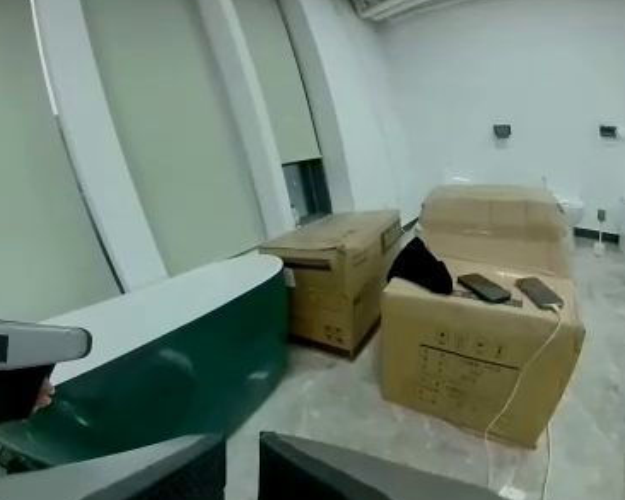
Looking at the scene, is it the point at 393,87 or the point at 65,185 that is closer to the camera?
the point at 65,185

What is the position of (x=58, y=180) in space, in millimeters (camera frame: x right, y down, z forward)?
(-1152, -413, 874)

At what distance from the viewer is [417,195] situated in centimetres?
334.3

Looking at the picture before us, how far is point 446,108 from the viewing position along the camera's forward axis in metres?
2.817

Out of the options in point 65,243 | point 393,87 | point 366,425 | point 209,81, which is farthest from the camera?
point 393,87

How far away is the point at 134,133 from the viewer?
3.658 ft

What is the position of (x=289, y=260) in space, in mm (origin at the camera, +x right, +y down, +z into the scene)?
(-96, 42, 1118)

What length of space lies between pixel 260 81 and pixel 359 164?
1.057 metres

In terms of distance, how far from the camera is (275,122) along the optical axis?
1.899 meters

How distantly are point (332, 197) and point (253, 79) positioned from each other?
1.180 meters

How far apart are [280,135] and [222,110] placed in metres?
0.513

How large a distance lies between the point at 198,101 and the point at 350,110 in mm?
1364

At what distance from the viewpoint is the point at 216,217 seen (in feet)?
4.895

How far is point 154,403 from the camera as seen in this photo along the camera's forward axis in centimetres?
47.6

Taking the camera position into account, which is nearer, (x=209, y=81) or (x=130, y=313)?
(x=130, y=313)

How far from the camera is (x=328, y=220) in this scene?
1601 millimetres

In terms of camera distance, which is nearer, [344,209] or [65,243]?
[65,243]

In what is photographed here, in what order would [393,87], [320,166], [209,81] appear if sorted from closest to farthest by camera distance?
[209,81], [320,166], [393,87]

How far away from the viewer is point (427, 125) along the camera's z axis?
9.834 ft

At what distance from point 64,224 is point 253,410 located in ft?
4.083

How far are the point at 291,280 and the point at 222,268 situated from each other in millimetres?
309

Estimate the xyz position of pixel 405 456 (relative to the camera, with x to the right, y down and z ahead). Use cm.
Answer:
(32.9, 60.9, 65.5)

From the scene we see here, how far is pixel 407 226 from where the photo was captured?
3112 millimetres
